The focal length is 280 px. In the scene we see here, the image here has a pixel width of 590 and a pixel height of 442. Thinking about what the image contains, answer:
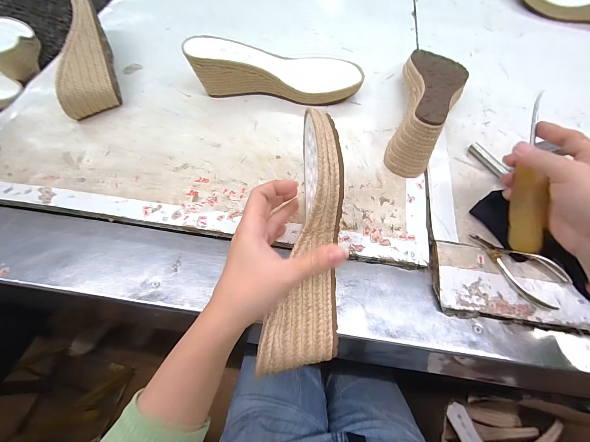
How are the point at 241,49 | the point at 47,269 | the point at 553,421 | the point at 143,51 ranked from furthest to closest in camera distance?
the point at 553,421 → the point at 143,51 → the point at 241,49 → the point at 47,269

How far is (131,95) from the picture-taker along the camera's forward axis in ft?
1.494

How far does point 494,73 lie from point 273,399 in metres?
0.631

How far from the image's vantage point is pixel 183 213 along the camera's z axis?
0.339 metres

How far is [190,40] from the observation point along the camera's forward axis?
0.389 m

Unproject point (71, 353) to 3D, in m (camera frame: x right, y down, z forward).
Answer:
(-0.787, 0.468, 0.981)

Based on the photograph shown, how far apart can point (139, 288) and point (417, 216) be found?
337 millimetres

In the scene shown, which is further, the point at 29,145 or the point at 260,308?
the point at 29,145

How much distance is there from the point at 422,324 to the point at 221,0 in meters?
0.724

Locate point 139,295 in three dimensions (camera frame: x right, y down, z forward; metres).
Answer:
(-0.175, 0.084, 0.312)

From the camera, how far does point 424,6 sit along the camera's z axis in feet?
1.886

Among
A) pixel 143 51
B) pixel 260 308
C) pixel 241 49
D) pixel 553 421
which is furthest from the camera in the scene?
pixel 553 421

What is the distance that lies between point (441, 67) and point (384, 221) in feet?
0.836

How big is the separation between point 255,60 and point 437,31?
375 mm

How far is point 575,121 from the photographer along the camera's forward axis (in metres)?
0.403

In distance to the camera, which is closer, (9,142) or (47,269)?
(47,269)

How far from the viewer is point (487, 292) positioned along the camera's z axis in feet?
0.953

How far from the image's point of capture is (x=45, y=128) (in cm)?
42.8

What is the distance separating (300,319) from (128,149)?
336 mm

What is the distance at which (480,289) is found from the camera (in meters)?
0.293

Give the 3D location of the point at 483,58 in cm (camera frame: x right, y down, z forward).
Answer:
(32.8, -28.3, 48.6)

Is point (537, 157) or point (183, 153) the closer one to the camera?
point (537, 157)

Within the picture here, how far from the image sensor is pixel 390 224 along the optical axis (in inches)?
13.14
